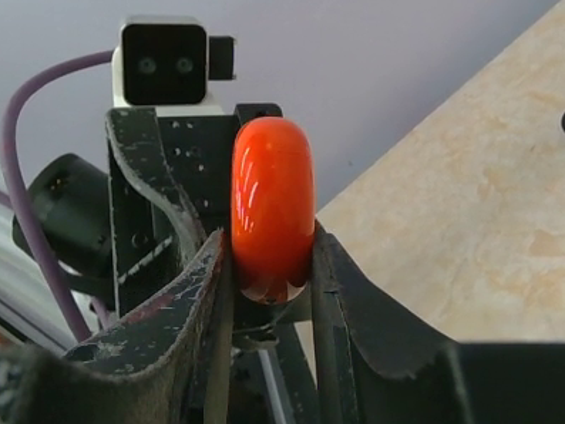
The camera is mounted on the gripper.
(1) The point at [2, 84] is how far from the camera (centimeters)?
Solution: 69.5 centimeters
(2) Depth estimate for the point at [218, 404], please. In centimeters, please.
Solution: 10.7 centimeters
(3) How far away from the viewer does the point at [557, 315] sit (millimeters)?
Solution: 418 millimeters
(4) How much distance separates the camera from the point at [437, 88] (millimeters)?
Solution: 799 millimeters
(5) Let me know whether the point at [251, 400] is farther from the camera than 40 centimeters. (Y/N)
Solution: Y
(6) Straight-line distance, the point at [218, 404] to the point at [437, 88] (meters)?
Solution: 0.764 meters
